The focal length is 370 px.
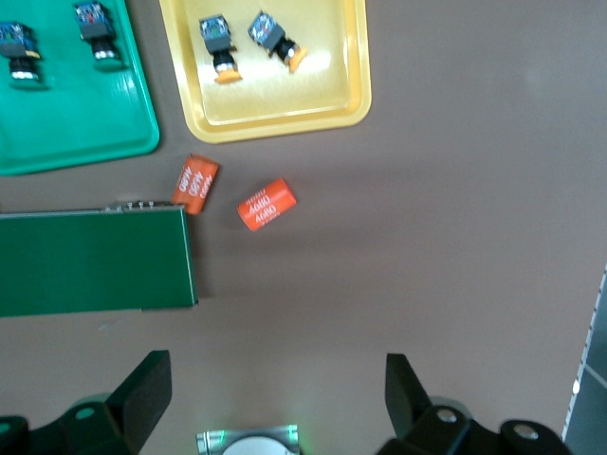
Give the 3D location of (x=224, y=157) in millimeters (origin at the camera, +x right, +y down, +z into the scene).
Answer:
(-124, -108, 556)

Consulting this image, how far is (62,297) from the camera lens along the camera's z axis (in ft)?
1.744

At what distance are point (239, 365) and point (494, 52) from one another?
26.01 inches

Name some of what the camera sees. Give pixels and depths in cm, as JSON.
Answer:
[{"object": "yellow tray", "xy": [285, 110], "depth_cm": 54.2}]

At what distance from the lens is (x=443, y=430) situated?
0.320ft

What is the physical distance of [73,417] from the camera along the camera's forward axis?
0.335 ft

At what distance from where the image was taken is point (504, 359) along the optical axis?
706 mm

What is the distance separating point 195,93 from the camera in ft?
1.697

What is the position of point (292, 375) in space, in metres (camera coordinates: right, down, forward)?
(-0.025, 0.274, 0.683)

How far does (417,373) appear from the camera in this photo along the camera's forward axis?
0.702 meters

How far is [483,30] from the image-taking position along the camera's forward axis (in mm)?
525

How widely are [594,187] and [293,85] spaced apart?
1.729 ft

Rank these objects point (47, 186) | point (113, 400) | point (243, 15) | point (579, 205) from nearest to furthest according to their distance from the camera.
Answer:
point (113, 400), point (243, 15), point (47, 186), point (579, 205)

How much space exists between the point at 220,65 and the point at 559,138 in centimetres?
53.3

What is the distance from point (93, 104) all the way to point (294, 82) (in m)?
0.290

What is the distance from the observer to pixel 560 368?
723mm

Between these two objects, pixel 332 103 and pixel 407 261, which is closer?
pixel 332 103

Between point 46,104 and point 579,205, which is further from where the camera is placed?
point 579,205
